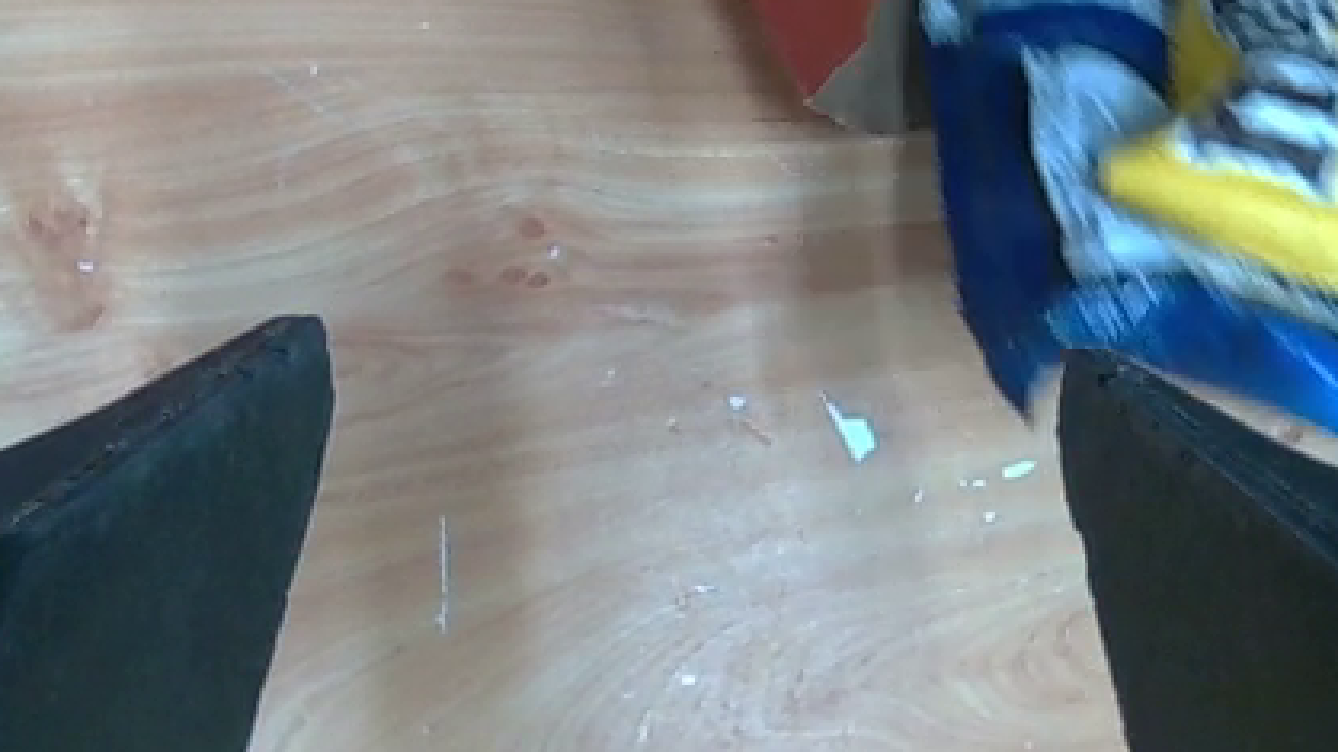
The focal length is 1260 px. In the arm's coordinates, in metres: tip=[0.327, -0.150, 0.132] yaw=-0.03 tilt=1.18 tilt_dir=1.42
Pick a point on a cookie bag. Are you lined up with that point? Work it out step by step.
Cookie bag: pixel (1029, 228)
Going straight down, the gripper lands at: (530, 451)
Error right in the picture: about 0.083 m
Error up in the picture: about 0.040 m
Picture right, in the arm's axes = (cos(yaw), sin(yaw)) = (cos(-0.03), sin(-0.03)) = (1.000, -0.030)
Picture up, in the arm's axes = (-sin(yaw), cos(yaw)) = (0.030, 1.000)
Move = error right * picture right + error up * picture up = 0.083 * (1.000, -0.030) + 0.040 * (0.030, 1.000) = (0.084, 0.038) m
Target = tip + move = (0.327, -0.150) + (0.084, 0.038) = (0.411, -0.112) m
Distance to move = sqrt(0.084^2 + 0.038^2) = 0.092 m
Lined up (within 0.02 m)? 0.092 >= 0.02, so no
